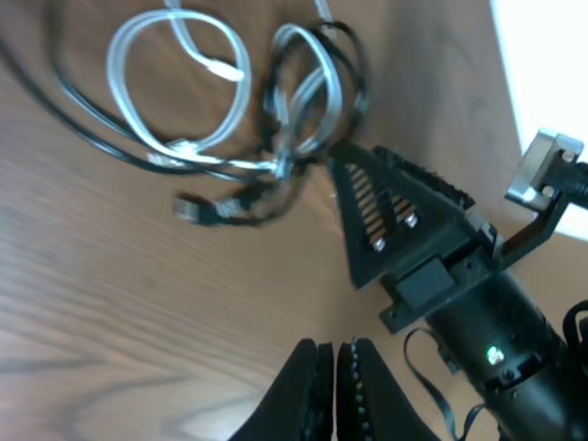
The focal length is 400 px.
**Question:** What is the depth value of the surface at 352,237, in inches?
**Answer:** 8.1 in

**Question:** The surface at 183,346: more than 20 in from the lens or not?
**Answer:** no

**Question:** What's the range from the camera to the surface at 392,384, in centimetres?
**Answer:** 7.0 cm

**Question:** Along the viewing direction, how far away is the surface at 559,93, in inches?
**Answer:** 21.0 in

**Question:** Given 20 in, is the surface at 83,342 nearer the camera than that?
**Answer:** yes

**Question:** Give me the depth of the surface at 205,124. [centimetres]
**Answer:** 28.3 cm

